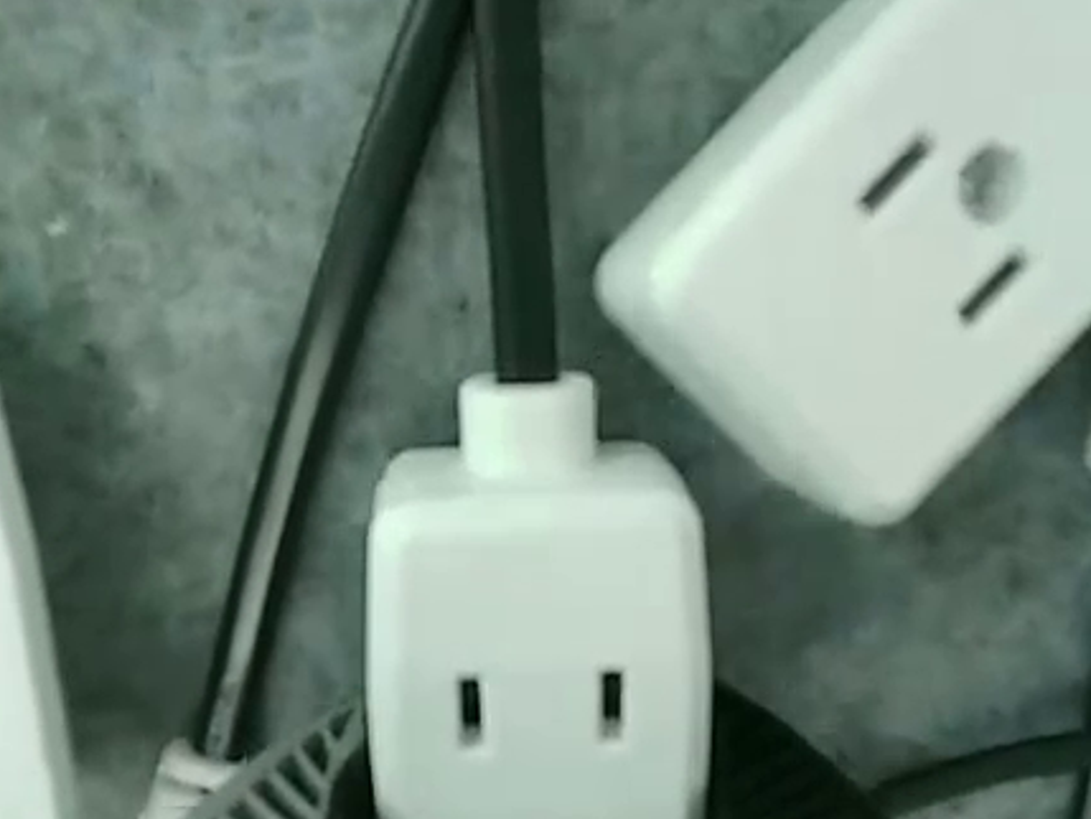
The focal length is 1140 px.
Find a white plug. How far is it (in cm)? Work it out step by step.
Position in the image: (537, 629)
Edges: (367, 690), (710, 676)
Size in pixels = √((710 - 367)² + (690 - 676)²) = 343 px
Actual size ≈ 2.9 cm
Distance = focal length · actual size / size in pixels = 1140 · 2.9 / 343 = 9.6 cm
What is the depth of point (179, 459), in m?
0.111
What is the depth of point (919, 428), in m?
0.090
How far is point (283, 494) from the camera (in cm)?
11.0
